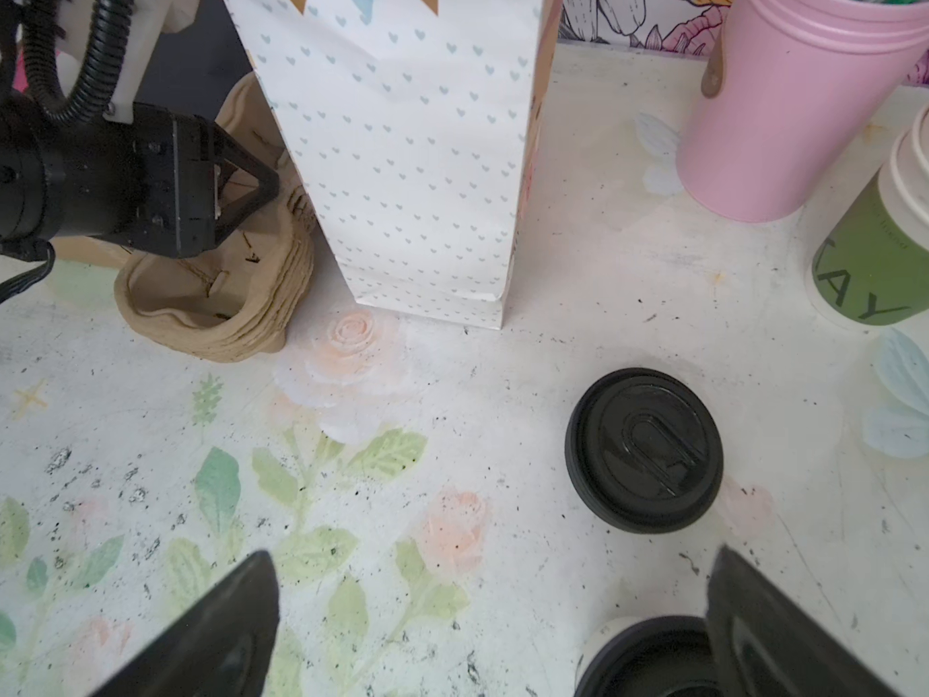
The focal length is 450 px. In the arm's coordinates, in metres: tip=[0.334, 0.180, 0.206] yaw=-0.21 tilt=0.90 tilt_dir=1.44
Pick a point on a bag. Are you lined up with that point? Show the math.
Bag: at (410, 98)
Going straight down, the gripper lands at: (517, 551)
Error right in the image ≈ -0.030 m
Error up in the image ≈ 0.144 m
Image right, in the arm's axes = (cos(yaw), sin(yaw)) = (cos(-0.21), sin(-0.21)) = (0.978, -0.208)
Image up, in the arm's axes = (-sin(yaw), cos(yaw)) = (0.208, 0.978)
Move = error right × image right + error up × image up = -0.030 × (0.978, -0.208) + 0.144 × (0.208, 0.978) = (0.001, 0.147) m
Target = tip + move = (0.334, 0.180) + (0.001, 0.147) = (0.335, 0.327) m
Length of the move = √(0.001² + 0.147²) = 0.147 m
Lined up (within 0.02 m)? 0.147 ≥ 0.02, so no
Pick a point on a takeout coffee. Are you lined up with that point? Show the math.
Takeout coffee: at (647, 658)
Going straight down, the gripper lands at: (517, 551)
Error right in the image ≈ 0.048 m
Error up in the image ≈ -0.030 m
Image right, in the arm's axes = (cos(yaw), sin(yaw)) = (cos(-0.21), sin(-0.21)) = (0.978, -0.208)
Image up, in the arm's axes = (-sin(yaw), cos(yaw)) = (0.208, 0.978)
Move = error right × image right + error up × image up = 0.048 × (0.978, -0.208) + (-0.030) × (0.208, 0.978) = (0.041, -0.039) m
Target = tip + move = (0.334, 0.180) + (0.041, -0.039) = (0.375, 0.141) m
Length of the move = √(0.041² + (-0.039)²) = 0.057 m
Lined up (within 0.02 m)? 0.057 ≥ 0.02, so no
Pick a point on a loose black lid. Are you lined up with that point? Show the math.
Loose black lid: at (644, 448)
Going straight down, the gripper lands at: (517, 551)
Error right in the image ≈ 0.074 m
Error up in the image ≈ 0.050 m
Image right, in the arm's axes = (cos(yaw), sin(yaw)) = (cos(-0.21), sin(-0.21)) = (0.978, -0.208)
Image up, in the arm's axes = (-sin(yaw), cos(yaw)) = (0.208, 0.978)
Move = error right × image right + error up × image up = 0.074 × (0.978, -0.208) + 0.050 × (0.208, 0.978) = (0.083, 0.034) m
Target = tip + move = (0.334, 0.180) + (0.083, 0.034) = (0.417, 0.214) m
Length of the move = √(0.083² + 0.034²) = 0.090 m
Lined up (within 0.02 m)? 0.090 ≥ 0.02, so no
